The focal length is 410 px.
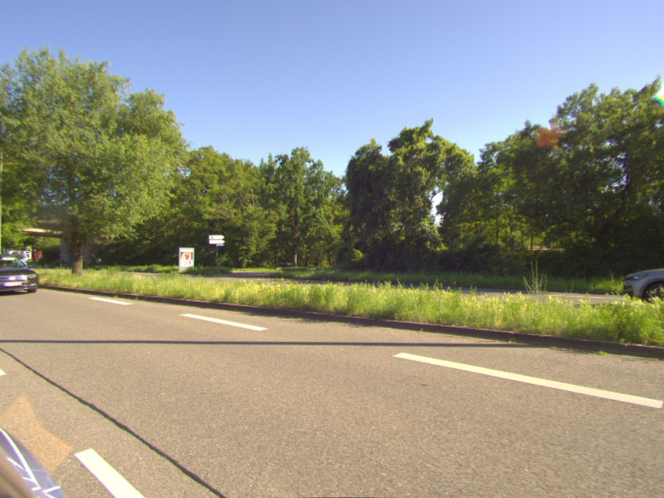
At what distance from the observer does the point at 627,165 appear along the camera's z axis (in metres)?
21.5

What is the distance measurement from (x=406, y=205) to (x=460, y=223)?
15315 mm

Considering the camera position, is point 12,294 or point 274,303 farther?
point 12,294

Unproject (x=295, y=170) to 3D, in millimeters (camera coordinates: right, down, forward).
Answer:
(-4372, -9279, 50690)

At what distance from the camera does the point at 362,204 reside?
3300cm

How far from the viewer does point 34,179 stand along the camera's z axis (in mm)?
17323

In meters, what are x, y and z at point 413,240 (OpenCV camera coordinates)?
(6.11, -0.66, 30.72)

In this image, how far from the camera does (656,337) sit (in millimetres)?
5627

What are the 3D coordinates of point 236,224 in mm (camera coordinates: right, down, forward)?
(-10575, -2605, 46304)

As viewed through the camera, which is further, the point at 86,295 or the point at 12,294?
the point at 12,294

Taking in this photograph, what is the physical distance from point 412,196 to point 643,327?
79.7 feet

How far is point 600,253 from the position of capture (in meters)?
23.5

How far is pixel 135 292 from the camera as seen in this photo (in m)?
14.0

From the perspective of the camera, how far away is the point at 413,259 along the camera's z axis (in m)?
31.7

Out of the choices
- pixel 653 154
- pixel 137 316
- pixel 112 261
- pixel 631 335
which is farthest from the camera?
pixel 112 261

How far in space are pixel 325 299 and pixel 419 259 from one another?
77.3ft

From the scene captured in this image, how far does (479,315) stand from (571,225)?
71.4ft

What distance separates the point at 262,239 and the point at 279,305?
38486 mm

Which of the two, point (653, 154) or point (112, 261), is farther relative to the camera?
point (112, 261)

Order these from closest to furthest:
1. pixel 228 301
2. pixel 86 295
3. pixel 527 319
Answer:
pixel 527 319 → pixel 228 301 → pixel 86 295

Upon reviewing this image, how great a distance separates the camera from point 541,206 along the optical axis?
2303 centimetres

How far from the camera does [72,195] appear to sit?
60.6ft

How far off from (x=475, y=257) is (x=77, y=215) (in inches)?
908
